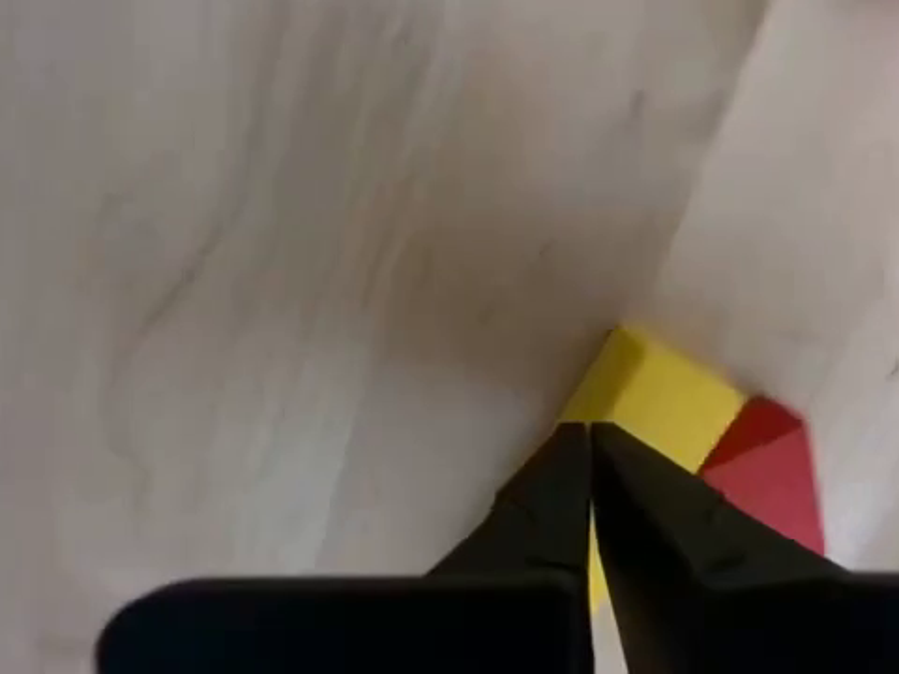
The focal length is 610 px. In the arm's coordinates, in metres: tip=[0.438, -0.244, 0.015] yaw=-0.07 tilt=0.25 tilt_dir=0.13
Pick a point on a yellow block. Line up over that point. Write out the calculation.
Yellow block: pixel (647, 392)
Where the gripper would land: (557, 404)
Offset right in the image ≈ 0.014 m
Offset up in the image ≈ 0.007 m
Image right, in the arm's axes = (cos(yaw), sin(yaw)) = (cos(-0.07), sin(-0.07)) = (0.998, -0.070)
Image up, in the arm's axes = (-sin(yaw), cos(yaw)) = (0.070, 0.998)
Move = offset right × image right + offset up × image up = 0.014 × (0.998, -0.070) + 0.007 × (0.070, 0.998) = (0.014, 0.006) m
Target = tip + move = (0.438, -0.244) + (0.014, 0.006) = (0.452, -0.238) m
Length of the move = √(0.014² + 0.006²) = 0.015 m
Lined up to begin with (within 0.02 m)? 0.015 < 0.02, so yes
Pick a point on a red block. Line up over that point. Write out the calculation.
Red block: pixel (759, 470)
Where the gripper would land: (557, 404)
Offset right in the image ≈ 0.041 m
Offset up in the image ≈ -0.014 m
Image right, in the arm's axes = (cos(yaw), sin(yaw)) = (cos(-0.07), sin(-0.07)) = (0.998, -0.070)
Image up, in the arm's axes = (-sin(yaw), cos(yaw)) = (0.070, 0.998)
Move = offset right × image right + offset up × image up = 0.041 × (0.998, -0.070) + (-0.014) × (0.070, 0.998) = (0.040, -0.017) m
Target = tip + move = (0.438, -0.244) + (0.040, -0.017) = (0.478, -0.261) m
Length of the move = √(0.040² + (-0.017)²) = 0.043 m
Lined up to begin with (within 0.02 m)? 0.043 ≥ 0.02, so no
